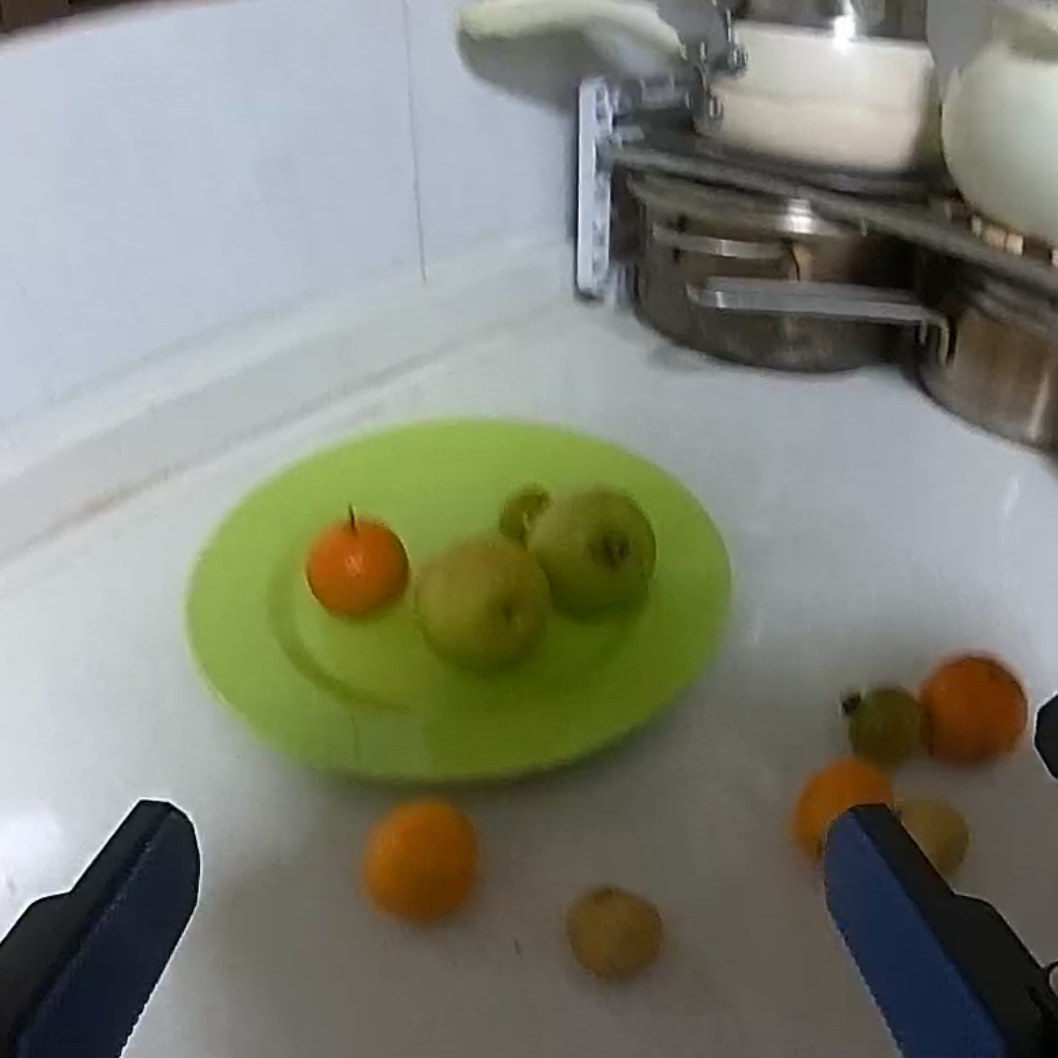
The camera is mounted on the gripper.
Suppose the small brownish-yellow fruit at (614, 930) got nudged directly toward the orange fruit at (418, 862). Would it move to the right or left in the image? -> Left
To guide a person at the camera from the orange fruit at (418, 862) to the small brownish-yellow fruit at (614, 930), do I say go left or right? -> Right
